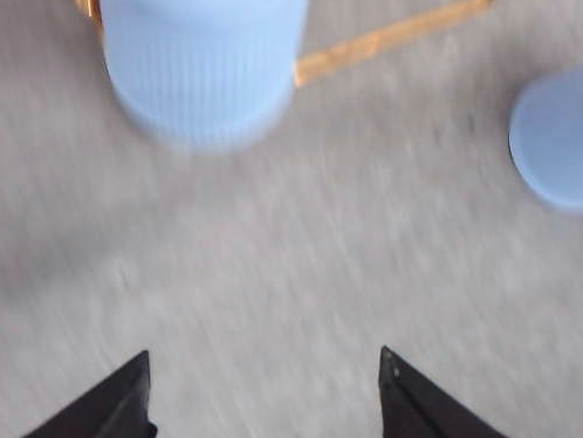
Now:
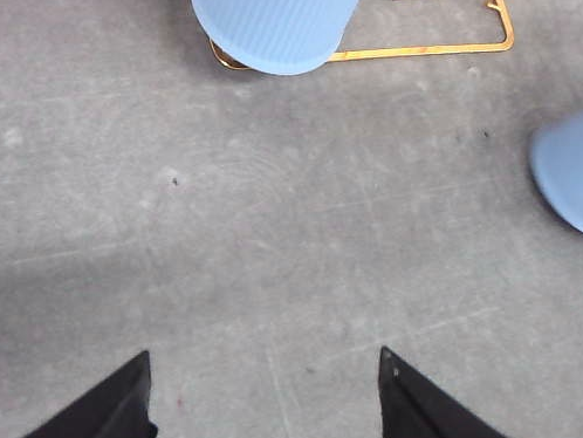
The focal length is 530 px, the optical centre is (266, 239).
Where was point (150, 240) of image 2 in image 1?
[112, 347]
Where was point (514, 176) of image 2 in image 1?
[506, 162]
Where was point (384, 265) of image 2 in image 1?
[366, 306]
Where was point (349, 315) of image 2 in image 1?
[334, 370]
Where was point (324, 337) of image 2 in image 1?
[311, 400]
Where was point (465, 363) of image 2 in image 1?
[462, 389]
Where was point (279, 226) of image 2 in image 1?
[246, 294]
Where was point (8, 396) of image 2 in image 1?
out of view
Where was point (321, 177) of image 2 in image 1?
[284, 225]
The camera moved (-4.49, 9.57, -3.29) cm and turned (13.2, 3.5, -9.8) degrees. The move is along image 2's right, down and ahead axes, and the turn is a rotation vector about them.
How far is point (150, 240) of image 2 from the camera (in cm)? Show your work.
Same point in image 1: (112, 347)
Lens distortion: small
With the camera's turn undone = (112, 347) rotated by (-13.2, -3.5, 9.8) degrees = (35, 452)
Shift in y = 452 - 240 = 212 px
Pixels from centre = 452 - 239 = 213 px
Depth = (focal length · move down - pixels from centre · move ahead) / shift = (530 · 9.57 - 213 · (-3.29)) / 212 = (5072.1 - (-700.77)) / 212 = 5772.87 / 212 = 27.2 cm
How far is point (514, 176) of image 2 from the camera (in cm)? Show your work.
Same point in image 1: (506, 162)
Lens distortion: small
With the camera's turn undone = (506, 162) rotated by (-13.2, -3.5, 9.8) degrees = (467, 323)
Shift in y = 323 - 176 = 147 px
Pixels from centre = 323 - 239 = 84 px
Depth = (focal length · move down - pixels from centre · move ahead) / shift = (530 · 9.57 - 84 · (-3.29)) / 147 = (5072.1 - (-276.36)) / 147 = 5348.46 / 147 = 36.4 cm
